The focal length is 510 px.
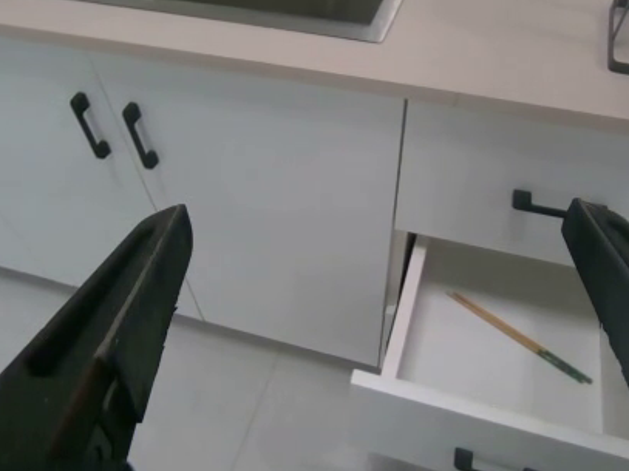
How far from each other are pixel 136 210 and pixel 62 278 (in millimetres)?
372

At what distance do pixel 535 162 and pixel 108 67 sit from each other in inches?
19.45

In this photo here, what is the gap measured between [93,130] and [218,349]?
1.922 feet

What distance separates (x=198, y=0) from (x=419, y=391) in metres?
0.523

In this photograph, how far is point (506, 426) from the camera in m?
0.512

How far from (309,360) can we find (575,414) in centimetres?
56.5

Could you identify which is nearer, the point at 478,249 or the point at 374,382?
the point at 374,382

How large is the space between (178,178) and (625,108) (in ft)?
1.804

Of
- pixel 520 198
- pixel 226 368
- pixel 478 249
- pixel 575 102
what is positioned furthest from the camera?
pixel 226 368

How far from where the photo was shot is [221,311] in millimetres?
989

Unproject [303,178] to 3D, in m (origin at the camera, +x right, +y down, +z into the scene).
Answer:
(-0.014, -0.072, 0.656)

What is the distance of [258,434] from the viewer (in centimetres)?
102.4

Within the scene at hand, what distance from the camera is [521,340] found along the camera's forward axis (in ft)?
2.468

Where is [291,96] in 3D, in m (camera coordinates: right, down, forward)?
(-0.026, -0.151, 0.564)

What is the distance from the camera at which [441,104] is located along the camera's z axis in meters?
0.497

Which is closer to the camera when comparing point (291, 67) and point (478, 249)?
point (291, 67)

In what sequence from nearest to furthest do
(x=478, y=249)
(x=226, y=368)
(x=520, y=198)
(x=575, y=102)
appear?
(x=575, y=102) < (x=520, y=198) < (x=478, y=249) < (x=226, y=368)

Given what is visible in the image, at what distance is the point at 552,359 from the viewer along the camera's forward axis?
729 mm

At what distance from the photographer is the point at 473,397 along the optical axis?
27.80 inches

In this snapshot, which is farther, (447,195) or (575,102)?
(447,195)

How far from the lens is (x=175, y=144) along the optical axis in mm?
679

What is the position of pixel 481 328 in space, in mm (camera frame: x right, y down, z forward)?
(253, 142, 770)

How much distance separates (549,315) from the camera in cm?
77.8
